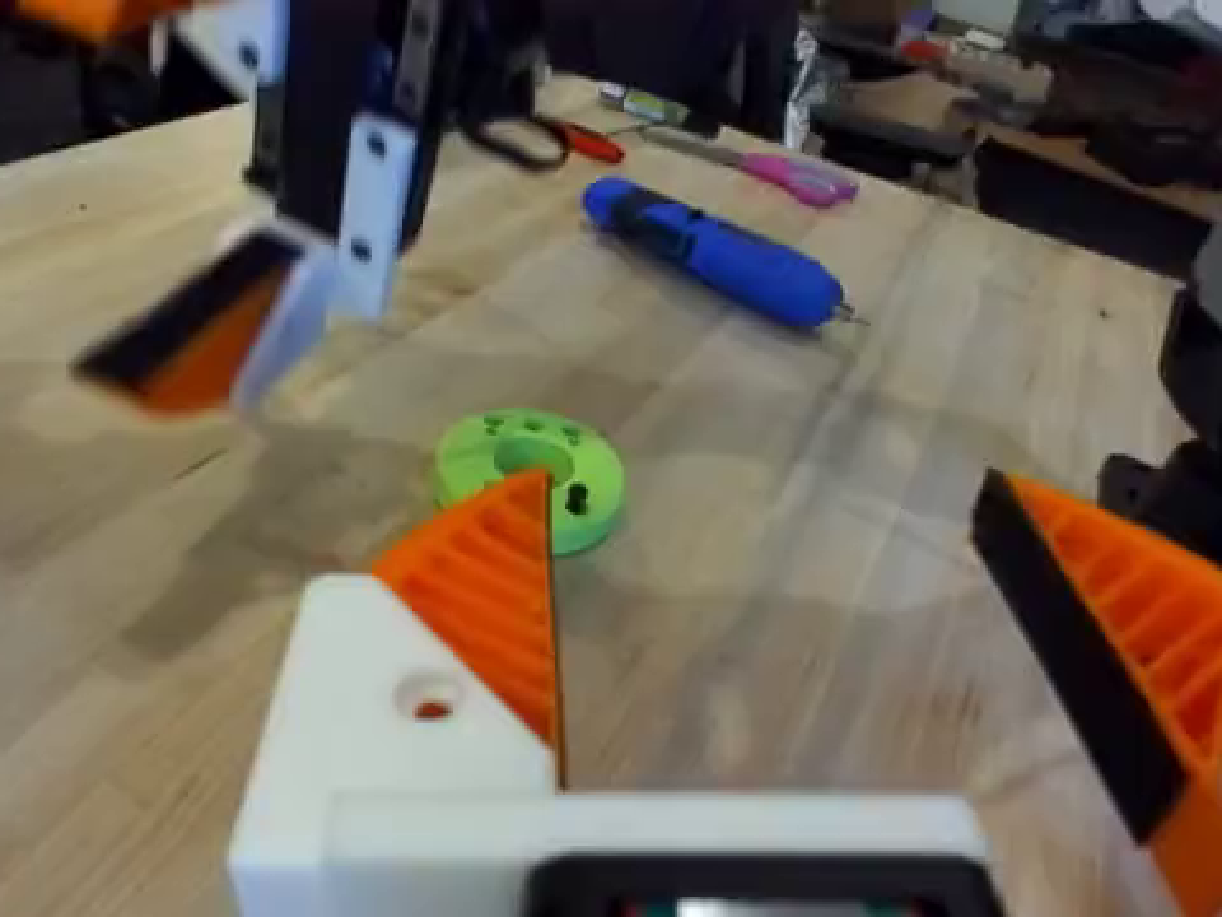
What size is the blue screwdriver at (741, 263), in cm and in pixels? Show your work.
True size ≈ 21.7 cm
Edges: (588, 187), (854, 320)
Size in the image = √((854 - 588)² + (320 - 187)²) = 297 px
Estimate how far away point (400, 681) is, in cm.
16.5
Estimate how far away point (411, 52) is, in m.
0.260
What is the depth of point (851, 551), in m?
0.451
